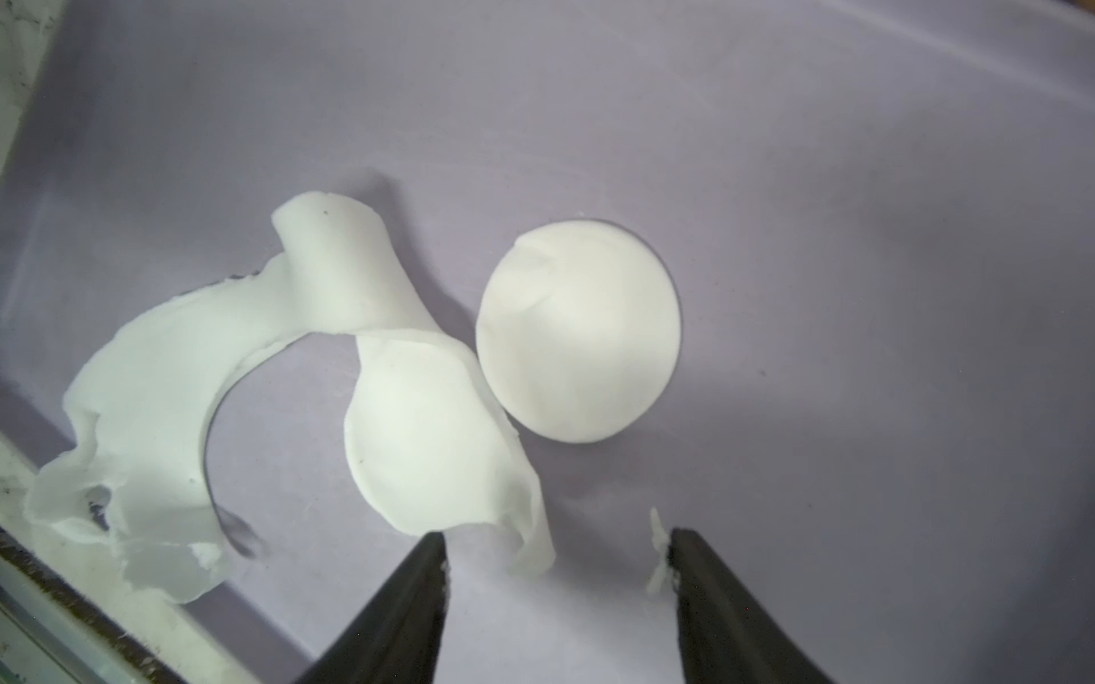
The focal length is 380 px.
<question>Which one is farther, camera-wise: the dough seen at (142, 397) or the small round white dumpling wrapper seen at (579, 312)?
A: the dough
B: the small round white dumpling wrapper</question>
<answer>A</answer>
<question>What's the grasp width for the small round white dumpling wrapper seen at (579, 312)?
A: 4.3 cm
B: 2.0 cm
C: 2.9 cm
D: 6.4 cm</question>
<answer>D</answer>
